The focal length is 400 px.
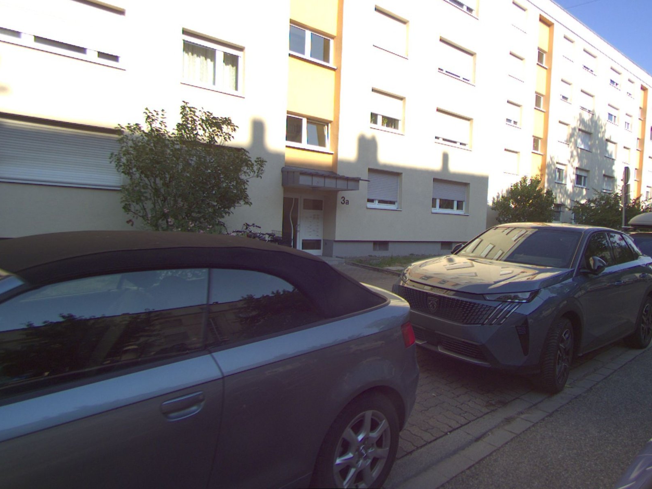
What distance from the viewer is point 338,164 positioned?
44.4 feet

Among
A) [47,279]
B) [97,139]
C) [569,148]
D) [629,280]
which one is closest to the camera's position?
[47,279]

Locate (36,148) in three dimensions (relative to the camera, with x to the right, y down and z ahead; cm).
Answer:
(-638, -203, 911)

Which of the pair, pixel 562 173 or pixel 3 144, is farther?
pixel 562 173

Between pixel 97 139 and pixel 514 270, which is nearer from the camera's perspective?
pixel 514 270

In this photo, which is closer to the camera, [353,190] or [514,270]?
[514,270]

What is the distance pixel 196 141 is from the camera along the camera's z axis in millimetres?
8944

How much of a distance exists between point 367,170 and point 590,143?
24.9 m

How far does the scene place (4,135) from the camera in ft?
28.8

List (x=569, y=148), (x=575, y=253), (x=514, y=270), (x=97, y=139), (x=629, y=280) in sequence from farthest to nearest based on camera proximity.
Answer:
(x=569, y=148) → (x=97, y=139) → (x=629, y=280) → (x=575, y=253) → (x=514, y=270)

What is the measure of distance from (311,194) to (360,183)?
179 centimetres

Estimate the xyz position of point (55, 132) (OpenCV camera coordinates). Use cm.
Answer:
(-608, -242, 928)

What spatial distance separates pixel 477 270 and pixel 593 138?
33253 millimetres

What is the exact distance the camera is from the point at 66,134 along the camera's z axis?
9405mm

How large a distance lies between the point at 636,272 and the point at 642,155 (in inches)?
1636

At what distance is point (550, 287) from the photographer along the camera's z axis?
12.2ft

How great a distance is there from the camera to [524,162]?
24616 millimetres

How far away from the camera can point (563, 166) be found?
27875 mm

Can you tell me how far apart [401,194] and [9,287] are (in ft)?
48.2

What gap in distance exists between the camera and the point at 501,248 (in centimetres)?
604

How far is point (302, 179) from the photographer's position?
11.5m

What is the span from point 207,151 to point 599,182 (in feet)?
106

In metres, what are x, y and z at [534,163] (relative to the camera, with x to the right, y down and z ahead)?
(13.65, -5.09, 25.94)
